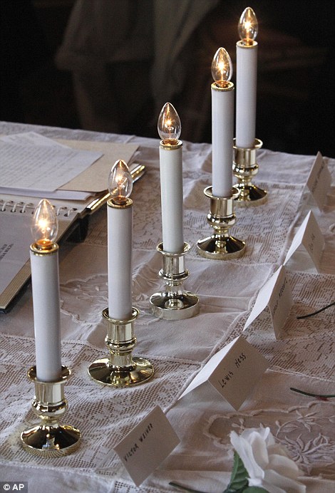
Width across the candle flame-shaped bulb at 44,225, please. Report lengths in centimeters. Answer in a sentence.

That'd be about 2.1 cm.

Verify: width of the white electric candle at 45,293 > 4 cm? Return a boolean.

False

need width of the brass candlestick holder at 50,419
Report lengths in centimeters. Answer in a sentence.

That'd be about 4.8 cm.

